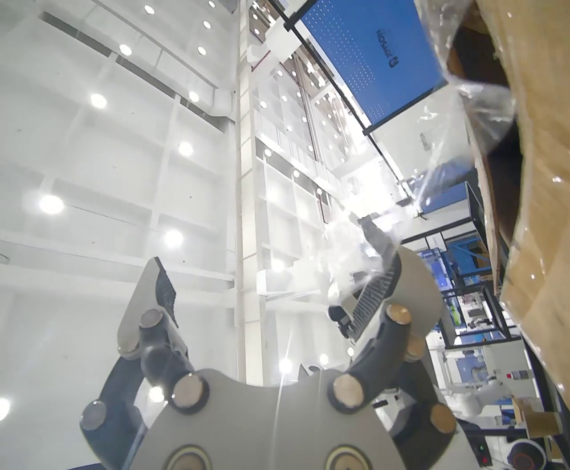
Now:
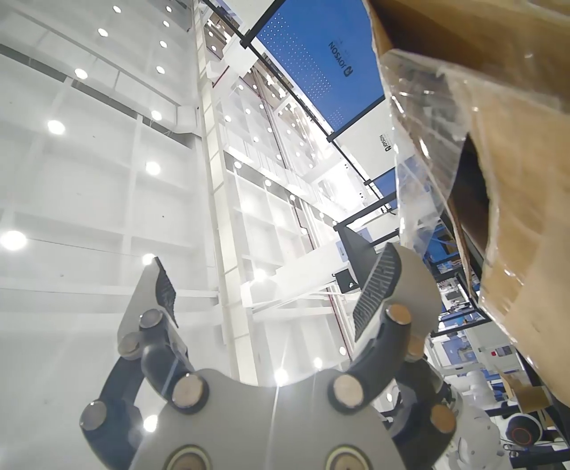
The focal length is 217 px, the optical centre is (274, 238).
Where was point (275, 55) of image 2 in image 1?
[319, 40]
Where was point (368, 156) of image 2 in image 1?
[405, 154]
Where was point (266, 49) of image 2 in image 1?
[310, 34]
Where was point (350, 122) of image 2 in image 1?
[389, 116]
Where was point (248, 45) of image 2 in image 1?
[292, 28]
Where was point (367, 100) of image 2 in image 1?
[411, 95]
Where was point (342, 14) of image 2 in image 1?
[394, 1]
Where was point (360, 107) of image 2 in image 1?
[402, 101]
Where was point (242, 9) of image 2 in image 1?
out of view
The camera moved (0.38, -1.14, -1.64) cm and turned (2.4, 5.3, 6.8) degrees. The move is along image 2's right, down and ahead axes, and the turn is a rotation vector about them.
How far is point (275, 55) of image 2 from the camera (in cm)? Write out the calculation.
Same point in image 1: (319, 40)
Lens distortion: too large to triangulate
Estimated depth ≈ 175.6 cm
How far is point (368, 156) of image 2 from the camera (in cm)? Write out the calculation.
Same point in image 1: (405, 154)
Lens distortion: too large to triangulate
Estimated depth ≈ 282.6 cm
